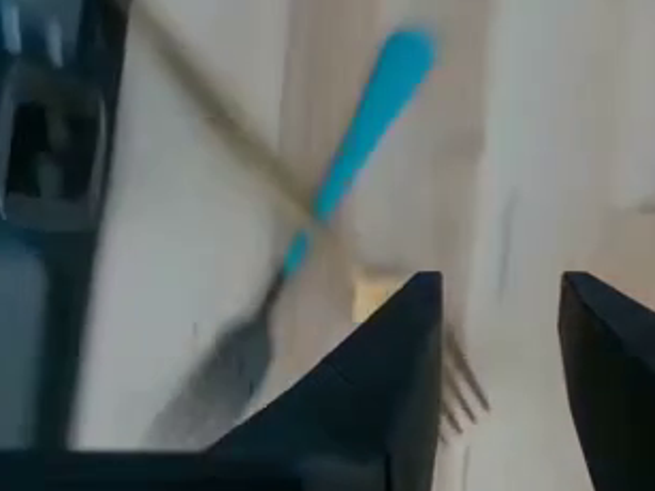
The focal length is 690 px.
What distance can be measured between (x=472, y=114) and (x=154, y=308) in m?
0.137

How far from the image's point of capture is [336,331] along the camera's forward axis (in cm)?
25.5

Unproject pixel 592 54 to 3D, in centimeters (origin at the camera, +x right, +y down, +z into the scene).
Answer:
(9.1, -6.6, 22.7)

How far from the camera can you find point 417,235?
24.6 cm

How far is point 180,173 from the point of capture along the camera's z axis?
27.3 cm

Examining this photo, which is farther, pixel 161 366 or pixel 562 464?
pixel 161 366

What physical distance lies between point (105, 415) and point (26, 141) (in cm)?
10.6

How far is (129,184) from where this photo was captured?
27.9 centimetres

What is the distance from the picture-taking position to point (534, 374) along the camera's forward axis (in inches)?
9.21

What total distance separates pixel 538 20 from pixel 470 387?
0.428 ft

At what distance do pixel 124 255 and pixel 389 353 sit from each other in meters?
0.218

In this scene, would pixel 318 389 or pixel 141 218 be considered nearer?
pixel 318 389

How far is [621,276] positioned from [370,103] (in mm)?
107

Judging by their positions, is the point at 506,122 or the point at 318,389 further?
the point at 506,122

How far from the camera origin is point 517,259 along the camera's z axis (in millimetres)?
235

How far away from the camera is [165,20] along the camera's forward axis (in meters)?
0.275

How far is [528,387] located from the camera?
23.4 centimetres

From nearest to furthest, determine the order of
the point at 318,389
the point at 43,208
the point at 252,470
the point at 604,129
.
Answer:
the point at 252,470 < the point at 318,389 < the point at 604,129 < the point at 43,208

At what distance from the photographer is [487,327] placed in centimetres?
23.9

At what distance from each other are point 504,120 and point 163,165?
0.129 meters

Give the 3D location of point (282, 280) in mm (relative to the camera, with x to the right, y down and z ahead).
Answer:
(-15, 12, 261)

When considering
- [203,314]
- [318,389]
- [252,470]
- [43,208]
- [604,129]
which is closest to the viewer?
[252,470]

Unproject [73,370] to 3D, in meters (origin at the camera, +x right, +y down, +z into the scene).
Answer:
(-0.093, 0.046, 0.285)
